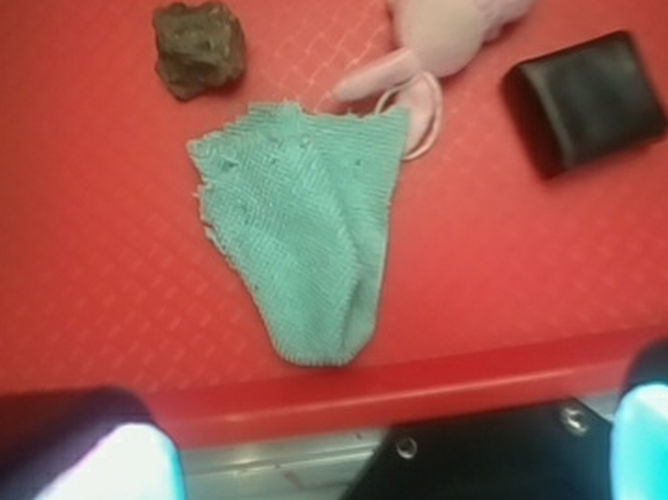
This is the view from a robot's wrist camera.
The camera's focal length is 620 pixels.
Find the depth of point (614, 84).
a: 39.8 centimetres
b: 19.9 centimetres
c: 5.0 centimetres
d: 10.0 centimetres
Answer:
b: 19.9 centimetres
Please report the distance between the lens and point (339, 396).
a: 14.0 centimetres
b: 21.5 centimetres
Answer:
b: 21.5 centimetres
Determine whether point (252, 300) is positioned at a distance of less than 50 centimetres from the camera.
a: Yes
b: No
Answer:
a: Yes
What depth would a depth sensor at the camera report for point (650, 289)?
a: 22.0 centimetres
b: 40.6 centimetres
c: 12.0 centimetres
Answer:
a: 22.0 centimetres
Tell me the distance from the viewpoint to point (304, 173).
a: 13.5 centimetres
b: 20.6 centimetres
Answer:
b: 20.6 centimetres
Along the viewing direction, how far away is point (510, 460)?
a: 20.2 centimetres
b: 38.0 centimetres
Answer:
a: 20.2 centimetres
